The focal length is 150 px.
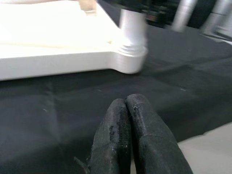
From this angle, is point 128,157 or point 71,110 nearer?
point 128,157

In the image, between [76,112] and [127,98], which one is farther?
[76,112]

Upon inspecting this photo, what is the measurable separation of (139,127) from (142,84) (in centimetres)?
17.5

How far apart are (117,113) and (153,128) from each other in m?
0.019

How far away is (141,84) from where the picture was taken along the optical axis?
0.237 metres

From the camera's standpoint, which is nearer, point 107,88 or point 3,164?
point 3,164

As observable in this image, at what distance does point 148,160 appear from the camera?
55 millimetres

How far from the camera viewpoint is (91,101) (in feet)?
0.643

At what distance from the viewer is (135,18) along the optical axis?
192 mm

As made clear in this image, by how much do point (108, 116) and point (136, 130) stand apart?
0.016 meters

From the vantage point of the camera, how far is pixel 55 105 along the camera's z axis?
0.182 m

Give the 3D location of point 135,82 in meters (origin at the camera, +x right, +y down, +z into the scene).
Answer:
(0.028, -0.009, 0.239)

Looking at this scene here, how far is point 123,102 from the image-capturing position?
0.088m

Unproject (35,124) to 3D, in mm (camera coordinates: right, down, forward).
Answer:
(-90, 40, 159)

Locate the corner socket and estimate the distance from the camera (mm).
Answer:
(132, 54), 221 mm

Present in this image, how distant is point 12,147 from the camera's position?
0.457 feet

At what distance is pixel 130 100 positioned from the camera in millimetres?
83

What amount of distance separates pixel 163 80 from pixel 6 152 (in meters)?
0.231
